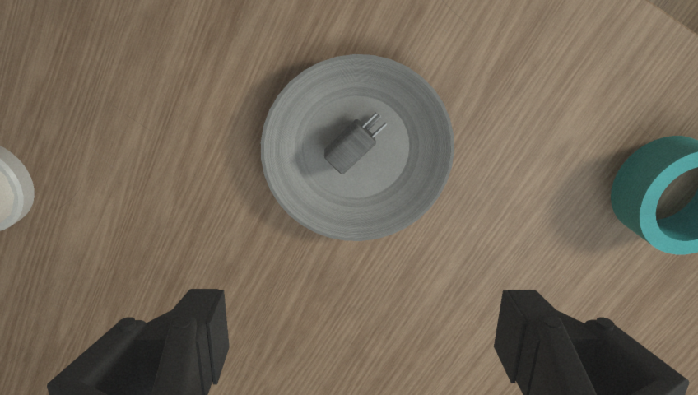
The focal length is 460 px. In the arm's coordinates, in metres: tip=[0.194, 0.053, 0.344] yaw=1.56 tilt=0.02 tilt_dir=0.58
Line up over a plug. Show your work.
Plug: at (352, 144)
Spot straight below the gripper: (343, 120)
Gap right in the picture ≈ 0.008 m
Gap up in the picture ≈ -0.014 m
Picture right, in the arm's axes = (cos(yaw), sin(yaw)) = (cos(1.56), sin(1.56)) = (0.011, 1.000)
Picture up, in the arm's axes = (-sin(yaw), cos(yaw)) = (-1.000, 0.011)
Move = gap right × picture right + gap up × picture up = 0.008 × (0.011, 1.000) + (-0.014) × (-1.000, 0.011) = (0.014, 0.008) m
Target = tip + move = (0.194, 0.053) + (0.014, 0.008) = (0.208, 0.061) m
Length of the move = √(0.014² + 0.008²) = 0.016 m
Lined up before moving (within 0.02 m)? 0.016 < 0.02, so yes
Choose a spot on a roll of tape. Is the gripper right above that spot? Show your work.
Roll of tape: at (646, 189)
Spot straight below the gripper: (343, 120)
Gap right in the picture ≈ 0.277 m
Gap up in the picture ≈ -0.049 m
Picture right, in the arm's axes = (cos(yaw), sin(yaw)) = (cos(1.56), sin(1.56)) = (0.011, 1.000)
Picture up, in the arm's axes = (-sin(yaw), cos(yaw)) = (-1.000, 0.011)
Move = gap right × picture right + gap up × picture up = 0.277 × (0.011, 1.000) + (-0.049) × (-1.000, 0.011) = (0.052, 0.276) m
Target = tip + move = (0.194, 0.053) + (0.052, 0.276) = (0.246, 0.329) m
Length of the move = √(0.052² + 0.276²) = 0.281 m
Lined up (within 0.02 m)? 0.281 ≥ 0.02, so no
